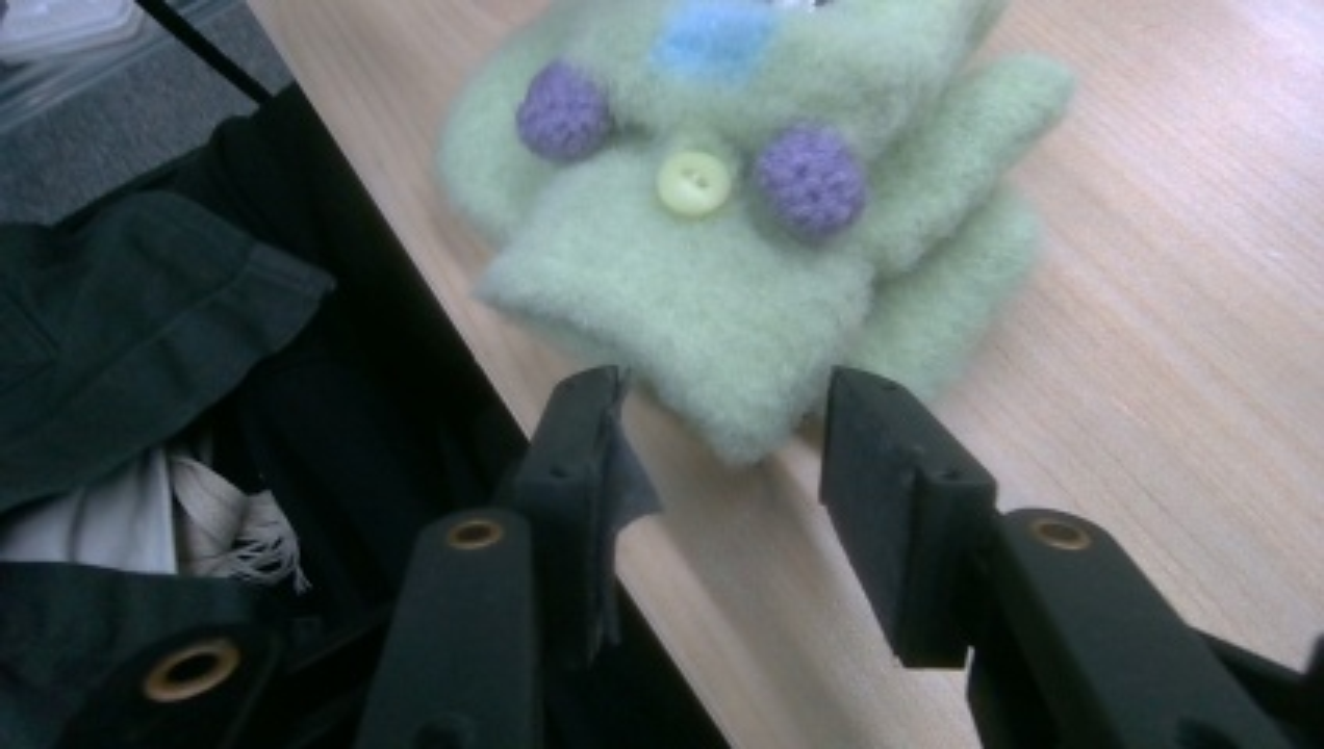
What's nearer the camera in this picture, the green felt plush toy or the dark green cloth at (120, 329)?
green felt plush toy
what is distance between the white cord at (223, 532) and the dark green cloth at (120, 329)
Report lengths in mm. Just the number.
77
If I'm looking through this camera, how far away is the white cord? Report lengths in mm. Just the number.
220
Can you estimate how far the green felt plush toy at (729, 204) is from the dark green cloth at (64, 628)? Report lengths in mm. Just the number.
223
